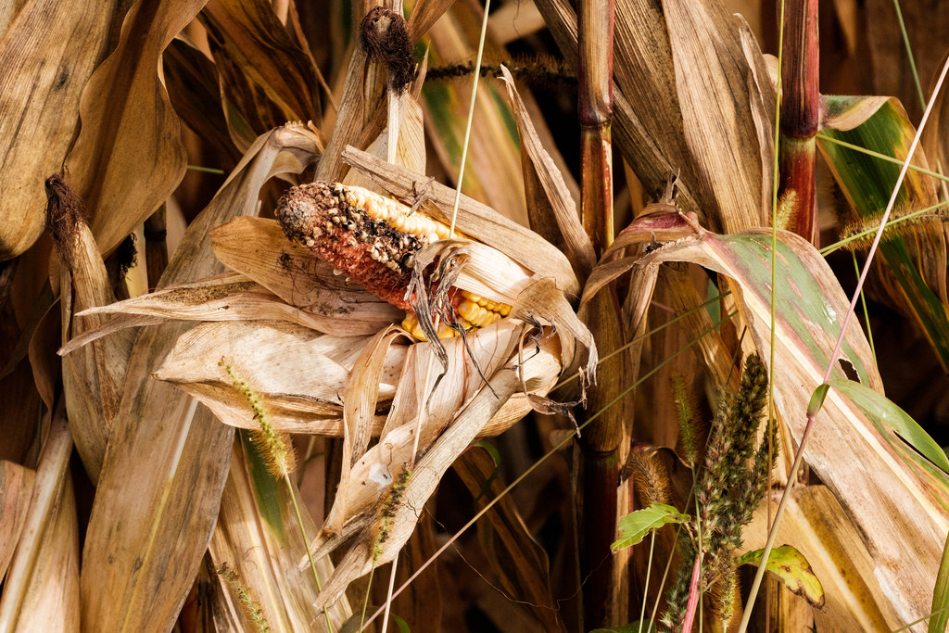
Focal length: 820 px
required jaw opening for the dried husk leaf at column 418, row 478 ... 4.6 cm
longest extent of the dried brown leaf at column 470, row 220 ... 18.4 cm
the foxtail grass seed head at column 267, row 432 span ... 8.7 cm
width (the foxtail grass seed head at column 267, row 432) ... 1.4 cm
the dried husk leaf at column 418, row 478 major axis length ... 22.1 cm
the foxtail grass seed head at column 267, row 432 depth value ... 52.3 cm
